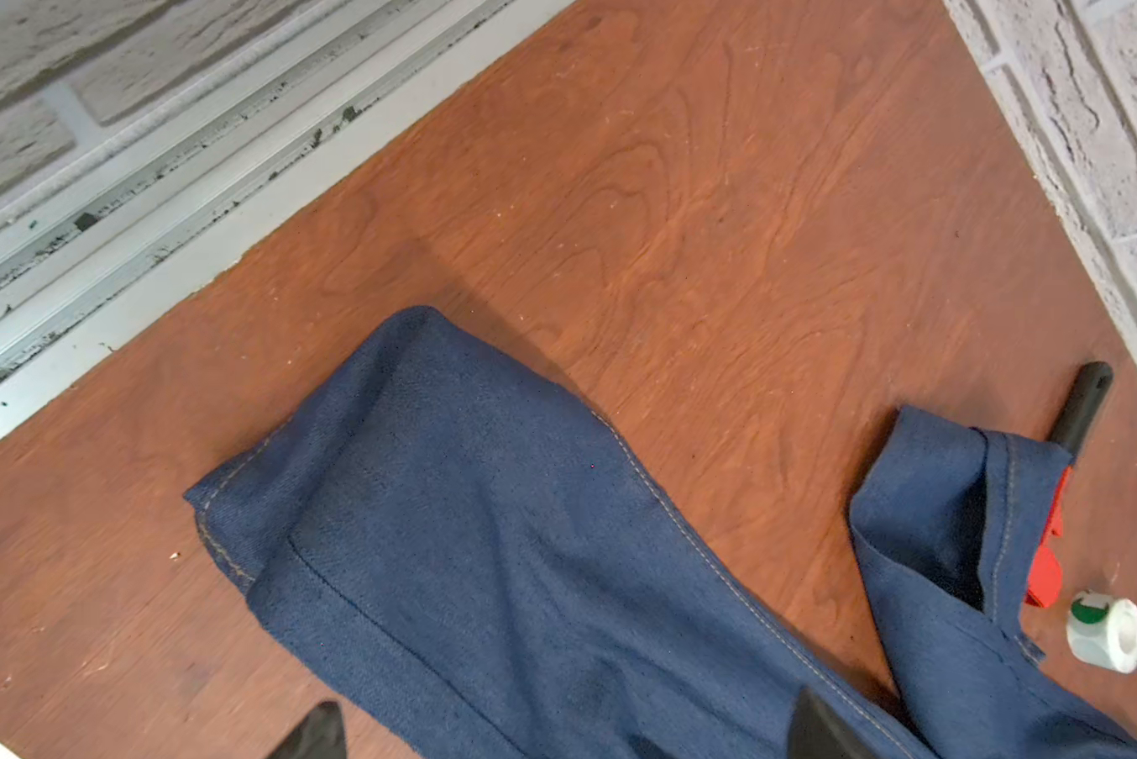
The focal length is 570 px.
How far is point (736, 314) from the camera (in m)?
0.36
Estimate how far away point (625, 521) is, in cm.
31.2
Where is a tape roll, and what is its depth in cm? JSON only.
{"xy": [1102, 619], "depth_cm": 45.0}
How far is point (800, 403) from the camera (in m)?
0.37
